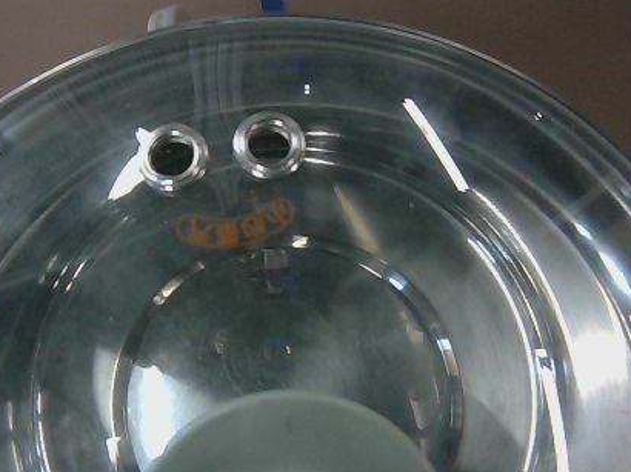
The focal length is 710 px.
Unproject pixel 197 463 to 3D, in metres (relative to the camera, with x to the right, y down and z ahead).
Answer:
(-0.024, 0.046, 0.143)

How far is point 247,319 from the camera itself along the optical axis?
0.270 m

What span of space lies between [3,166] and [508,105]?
0.416 ft

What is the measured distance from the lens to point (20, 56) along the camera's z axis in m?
0.305

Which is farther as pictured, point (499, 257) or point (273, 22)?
point (499, 257)

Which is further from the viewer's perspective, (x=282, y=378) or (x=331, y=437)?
(x=282, y=378)

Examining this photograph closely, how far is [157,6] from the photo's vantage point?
308 millimetres

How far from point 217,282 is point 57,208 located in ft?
0.260

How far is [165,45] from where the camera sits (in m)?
0.181

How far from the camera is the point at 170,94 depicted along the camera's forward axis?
0.612 ft

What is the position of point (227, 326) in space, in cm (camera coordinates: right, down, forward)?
(-3.4, 3.5, 26.9)

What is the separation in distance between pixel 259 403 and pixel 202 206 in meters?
0.098

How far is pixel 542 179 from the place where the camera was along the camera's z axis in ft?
0.608

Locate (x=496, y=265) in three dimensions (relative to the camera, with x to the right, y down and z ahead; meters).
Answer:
(0.062, 0.010, 0.248)

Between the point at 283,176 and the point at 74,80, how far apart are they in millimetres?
76

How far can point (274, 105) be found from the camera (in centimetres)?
19.2

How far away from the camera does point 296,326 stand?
27.2 centimetres

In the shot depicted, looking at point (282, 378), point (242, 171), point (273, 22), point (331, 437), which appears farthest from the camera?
point (282, 378)

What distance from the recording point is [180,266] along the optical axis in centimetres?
24.9

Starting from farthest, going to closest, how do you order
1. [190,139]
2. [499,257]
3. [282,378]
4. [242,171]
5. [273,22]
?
[282,378] → [499,257] → [242,171] → [190,139] → [273,22]

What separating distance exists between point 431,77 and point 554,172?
3.9 centimetres

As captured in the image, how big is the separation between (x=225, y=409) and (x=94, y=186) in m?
0.085

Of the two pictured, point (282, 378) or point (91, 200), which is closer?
point (91, 200)
